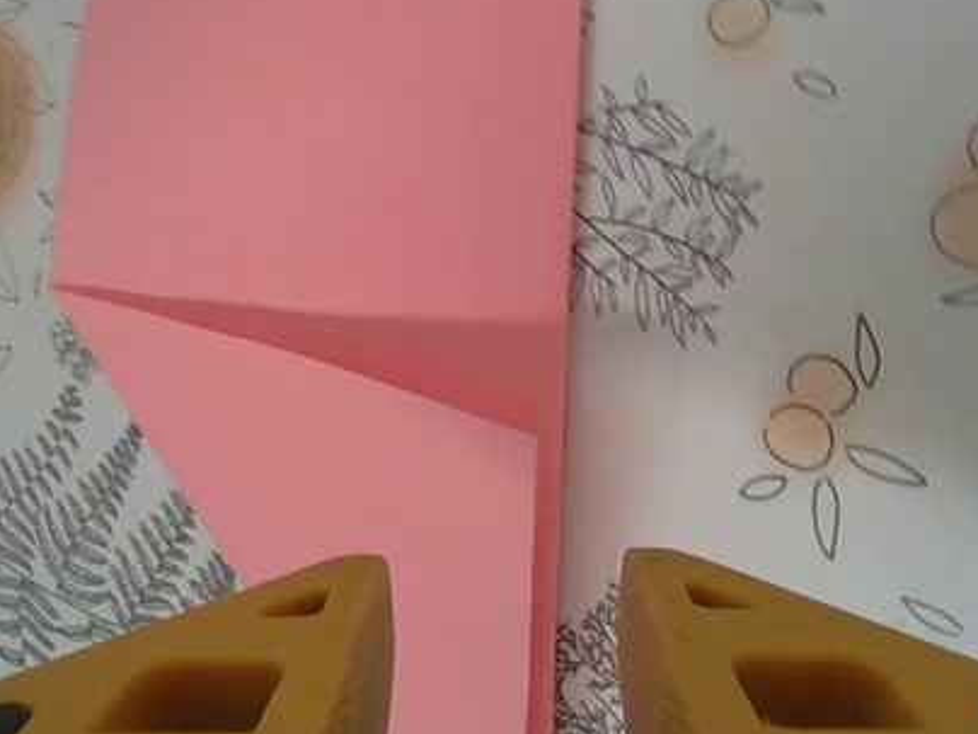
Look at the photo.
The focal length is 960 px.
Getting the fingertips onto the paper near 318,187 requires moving 1 in left, 0 in up and 4 in forward.
